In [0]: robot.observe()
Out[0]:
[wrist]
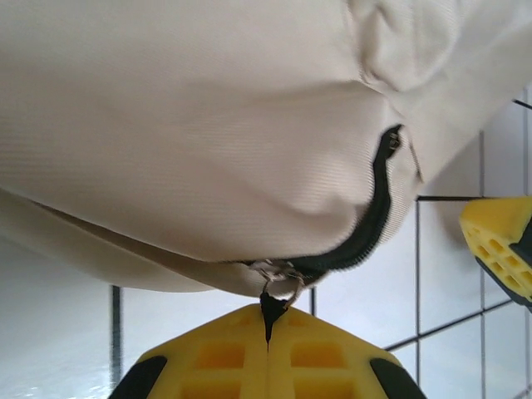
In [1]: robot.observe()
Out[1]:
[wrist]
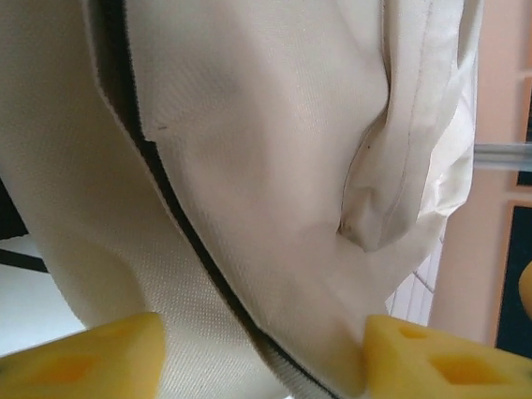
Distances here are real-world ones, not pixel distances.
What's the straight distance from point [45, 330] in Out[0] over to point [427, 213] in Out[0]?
23.8 centimetres
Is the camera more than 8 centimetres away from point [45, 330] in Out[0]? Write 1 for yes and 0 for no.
1
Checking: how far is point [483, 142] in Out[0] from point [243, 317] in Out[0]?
30.3 centimetres
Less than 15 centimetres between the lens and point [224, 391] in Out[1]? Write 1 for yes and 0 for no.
1
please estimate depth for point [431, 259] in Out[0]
24.5 centimetres
